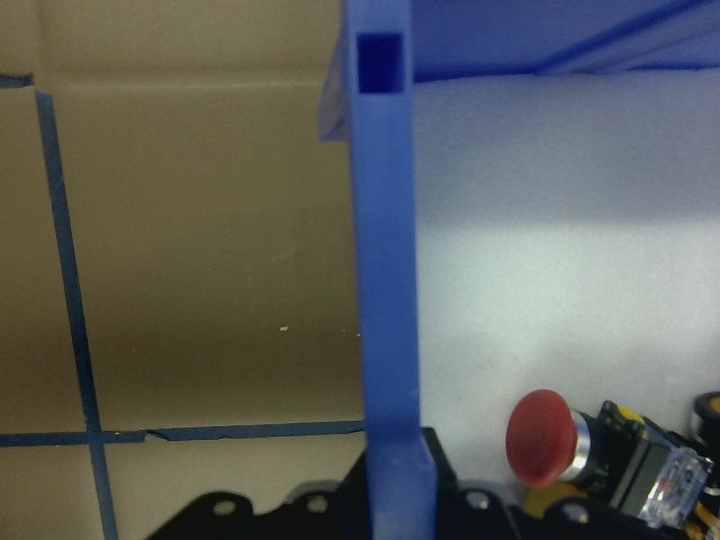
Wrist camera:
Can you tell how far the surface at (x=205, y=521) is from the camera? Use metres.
~0.105 metres
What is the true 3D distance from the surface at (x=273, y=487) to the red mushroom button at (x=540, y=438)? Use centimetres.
~22.9 centimetres
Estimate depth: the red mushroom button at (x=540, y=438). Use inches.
~8.9 inches
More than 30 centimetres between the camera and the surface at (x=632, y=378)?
No
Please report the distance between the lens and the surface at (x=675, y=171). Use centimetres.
~22.3 centimetres
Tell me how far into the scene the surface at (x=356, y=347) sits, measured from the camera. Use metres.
~0.362 metres
